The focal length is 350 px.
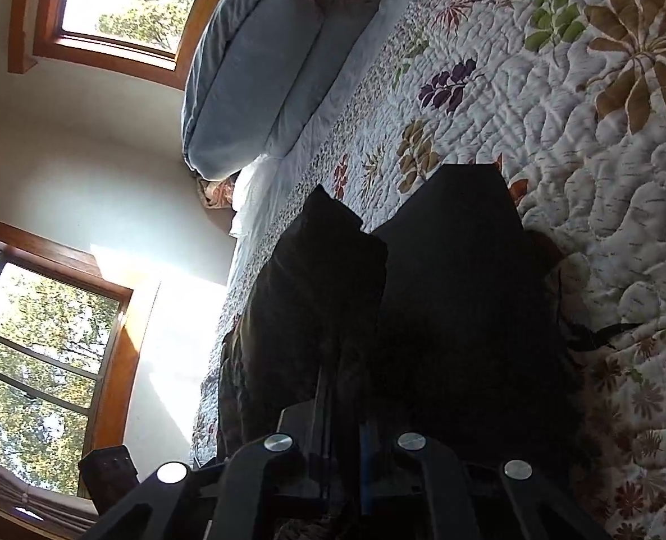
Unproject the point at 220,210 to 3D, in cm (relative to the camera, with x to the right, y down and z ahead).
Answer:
(-82.1, -44.2, 240.7)

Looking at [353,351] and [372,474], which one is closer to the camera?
[372,474]

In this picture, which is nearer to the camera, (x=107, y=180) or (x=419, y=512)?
(x=419, y=512)

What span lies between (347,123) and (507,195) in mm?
536

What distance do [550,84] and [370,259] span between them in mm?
166

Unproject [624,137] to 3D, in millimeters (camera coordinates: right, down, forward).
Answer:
(132, -63, 107)

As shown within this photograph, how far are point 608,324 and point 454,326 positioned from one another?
6.8 cm

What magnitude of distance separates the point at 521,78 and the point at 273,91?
83.1 centimetres

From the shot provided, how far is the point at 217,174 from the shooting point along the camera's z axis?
3.643 feet

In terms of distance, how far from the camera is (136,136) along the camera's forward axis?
2264mm

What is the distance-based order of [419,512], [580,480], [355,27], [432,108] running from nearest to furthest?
[419,512] → [580,480] → [432,108] → [355,27]

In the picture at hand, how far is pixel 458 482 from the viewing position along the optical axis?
58 mm

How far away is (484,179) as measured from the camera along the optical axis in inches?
5.81

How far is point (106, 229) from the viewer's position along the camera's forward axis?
1.883 meters

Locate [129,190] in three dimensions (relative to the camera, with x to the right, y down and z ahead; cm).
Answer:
(-146.1, -58.5, 213.0)

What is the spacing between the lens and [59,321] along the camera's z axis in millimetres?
1501

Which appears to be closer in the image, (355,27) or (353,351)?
(353,351)

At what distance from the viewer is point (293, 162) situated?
3.226 feet

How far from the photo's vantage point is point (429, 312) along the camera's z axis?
125 mm

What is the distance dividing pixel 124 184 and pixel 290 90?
1.869 metres

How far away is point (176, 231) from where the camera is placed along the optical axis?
84.86 inches

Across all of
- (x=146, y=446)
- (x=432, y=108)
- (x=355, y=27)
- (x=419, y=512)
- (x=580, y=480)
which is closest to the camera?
(x=419, y=512)

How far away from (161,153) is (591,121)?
287.7cm
